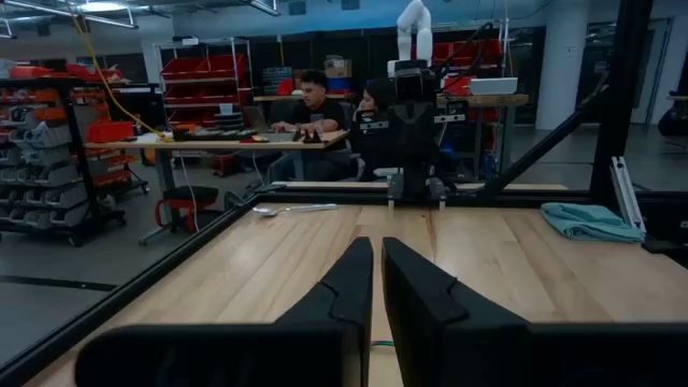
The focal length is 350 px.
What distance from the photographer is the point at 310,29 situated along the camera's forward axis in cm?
438.7

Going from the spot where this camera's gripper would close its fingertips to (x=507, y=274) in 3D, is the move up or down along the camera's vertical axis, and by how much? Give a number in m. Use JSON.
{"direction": "down", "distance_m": 0.087}

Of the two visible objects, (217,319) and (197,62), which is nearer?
(217,319)

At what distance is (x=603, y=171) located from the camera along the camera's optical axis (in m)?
0.662

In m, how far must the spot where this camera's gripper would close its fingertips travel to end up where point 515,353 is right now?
0.072

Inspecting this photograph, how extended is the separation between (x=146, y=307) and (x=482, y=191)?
2.089 feet

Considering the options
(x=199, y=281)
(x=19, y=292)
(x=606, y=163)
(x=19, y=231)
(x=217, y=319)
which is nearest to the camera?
(x=217, y=319)

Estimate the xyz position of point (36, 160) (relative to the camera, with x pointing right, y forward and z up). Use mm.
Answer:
(-2293, 2543, 268)

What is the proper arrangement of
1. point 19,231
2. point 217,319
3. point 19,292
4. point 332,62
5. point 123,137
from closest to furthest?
point 217,319 → point 19,292 → point 123,137 → point 19,231 → point 332,62

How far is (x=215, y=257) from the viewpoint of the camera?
56.0 cm

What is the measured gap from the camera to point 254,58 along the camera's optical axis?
14.176 feet

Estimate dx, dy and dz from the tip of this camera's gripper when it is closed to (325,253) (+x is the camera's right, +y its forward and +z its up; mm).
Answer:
(-45, 451, -71)

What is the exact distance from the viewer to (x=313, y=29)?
4376 millimetres

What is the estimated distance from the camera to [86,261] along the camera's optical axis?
2.431 m

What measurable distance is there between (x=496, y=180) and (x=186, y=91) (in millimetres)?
4196

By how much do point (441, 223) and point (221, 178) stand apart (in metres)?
3.610

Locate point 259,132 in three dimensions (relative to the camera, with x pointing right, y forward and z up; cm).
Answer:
(-57.8, 231.5, 42.7)

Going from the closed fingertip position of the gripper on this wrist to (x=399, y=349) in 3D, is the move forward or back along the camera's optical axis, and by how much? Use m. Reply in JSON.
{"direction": "back", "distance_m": 0.022}

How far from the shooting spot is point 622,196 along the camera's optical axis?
61.1 centimetres

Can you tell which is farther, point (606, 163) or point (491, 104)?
point (491, 104)

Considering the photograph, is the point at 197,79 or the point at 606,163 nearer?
the point at 606,163

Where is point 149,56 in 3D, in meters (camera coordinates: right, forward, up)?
(-2.627, 4.610, 1.878)

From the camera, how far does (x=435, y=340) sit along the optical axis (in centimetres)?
6.2

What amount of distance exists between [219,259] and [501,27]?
4046 mm

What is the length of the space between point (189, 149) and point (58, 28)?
150.23 inches

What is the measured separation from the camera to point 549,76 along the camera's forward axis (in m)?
4.482

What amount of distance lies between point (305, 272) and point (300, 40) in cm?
422.3
